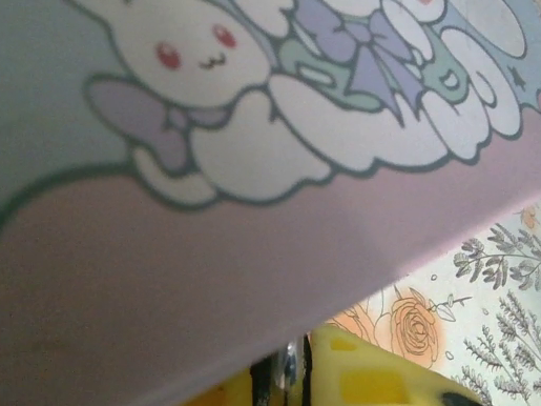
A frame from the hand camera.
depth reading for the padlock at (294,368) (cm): 8.4
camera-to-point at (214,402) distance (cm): 6.6
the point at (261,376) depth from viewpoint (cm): 8.2
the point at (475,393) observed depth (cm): 6.3
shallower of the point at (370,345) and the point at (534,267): point at (370,345)
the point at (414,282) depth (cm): 15.8
